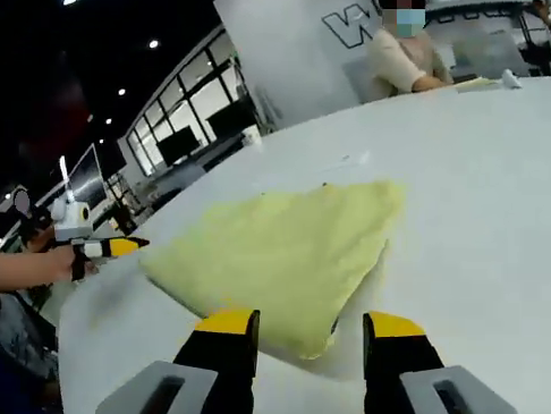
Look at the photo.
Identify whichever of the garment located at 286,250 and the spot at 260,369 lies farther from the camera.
the garment located at 286,250
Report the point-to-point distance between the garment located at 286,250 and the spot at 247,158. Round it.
67 cm
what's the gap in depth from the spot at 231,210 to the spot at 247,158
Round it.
44 cm
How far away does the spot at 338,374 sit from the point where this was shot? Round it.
11 cm
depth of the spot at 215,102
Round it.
406 cm
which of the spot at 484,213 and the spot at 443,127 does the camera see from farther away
the spot at 443,127
